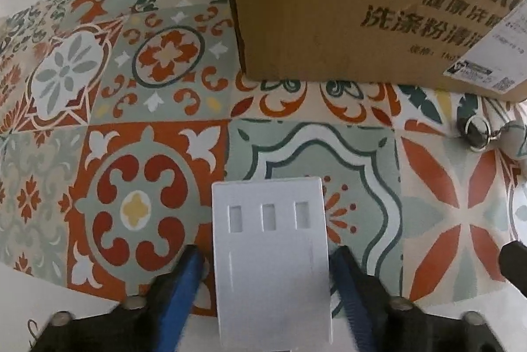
Starting from the centre of the picture, which direction leads toward the patterned cloth at (x=89, y=143), right or left? left
Which side of the image has the patterned cloth at (x=89, y=143) in it, left or right? left
